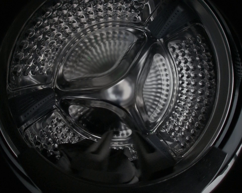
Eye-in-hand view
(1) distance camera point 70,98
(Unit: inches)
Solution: The camera is 7.6 in from point 70,98.
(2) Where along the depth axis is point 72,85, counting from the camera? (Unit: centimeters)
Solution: I'd say 19.2 cm.
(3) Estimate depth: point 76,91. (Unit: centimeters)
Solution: Depth: 18.7 cm.
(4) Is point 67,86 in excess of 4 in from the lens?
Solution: Yes.
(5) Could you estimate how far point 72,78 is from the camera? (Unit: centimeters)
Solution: About 19.4 cm from the camera.
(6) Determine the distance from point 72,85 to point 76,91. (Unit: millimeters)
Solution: ~31 mm
